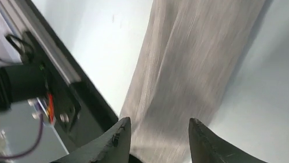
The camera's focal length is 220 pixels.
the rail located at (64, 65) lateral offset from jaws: 0.15m left.
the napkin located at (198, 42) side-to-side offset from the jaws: 0.03m right.
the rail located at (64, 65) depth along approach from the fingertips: 0.18m.
